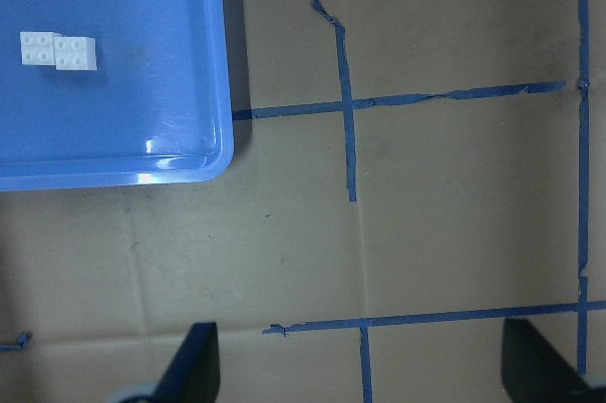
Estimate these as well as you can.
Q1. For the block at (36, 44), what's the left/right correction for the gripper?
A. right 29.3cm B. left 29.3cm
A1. B.

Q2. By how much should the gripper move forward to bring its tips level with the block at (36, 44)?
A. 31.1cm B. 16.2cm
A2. A.

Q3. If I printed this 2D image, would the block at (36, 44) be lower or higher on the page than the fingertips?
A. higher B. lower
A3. A.

